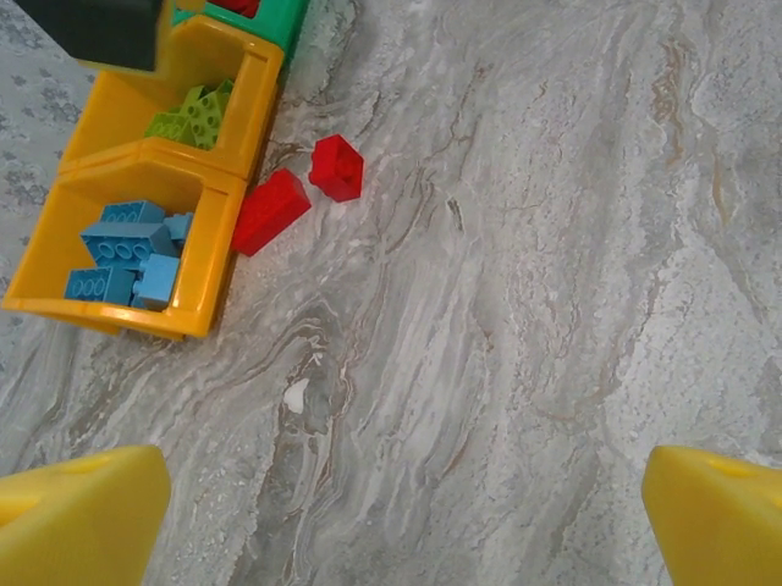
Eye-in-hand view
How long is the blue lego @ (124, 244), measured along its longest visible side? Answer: My estimate is 68 millimeters.
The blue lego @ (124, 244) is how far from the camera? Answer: Close to 354 millimeters.
